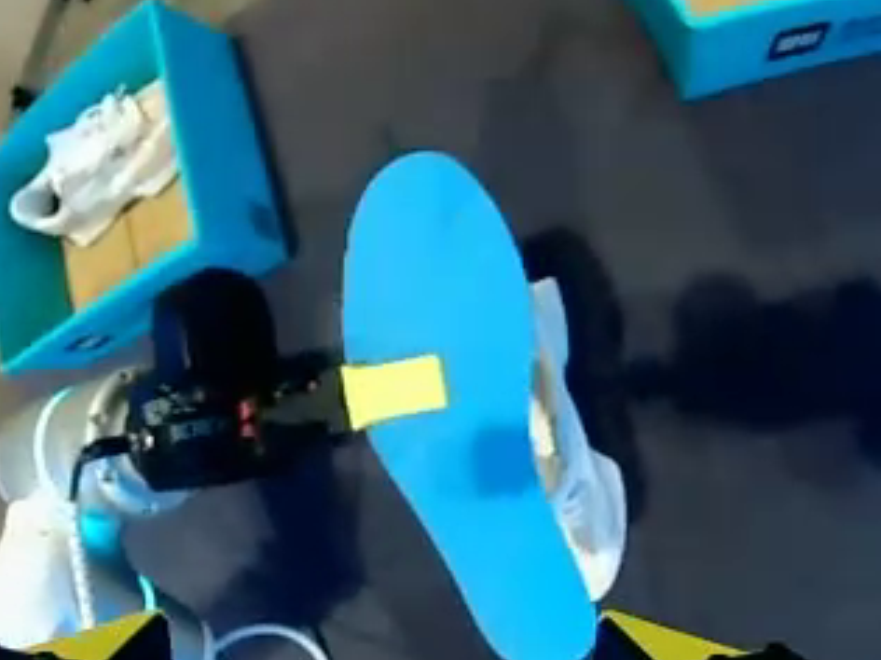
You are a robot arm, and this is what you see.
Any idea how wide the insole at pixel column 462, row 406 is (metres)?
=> about 0.075 m
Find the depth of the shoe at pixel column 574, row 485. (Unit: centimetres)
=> about 40.7 cm
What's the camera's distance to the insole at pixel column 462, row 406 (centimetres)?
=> about 24.4 cm
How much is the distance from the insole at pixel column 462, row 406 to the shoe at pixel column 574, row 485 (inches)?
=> about 7.9 in
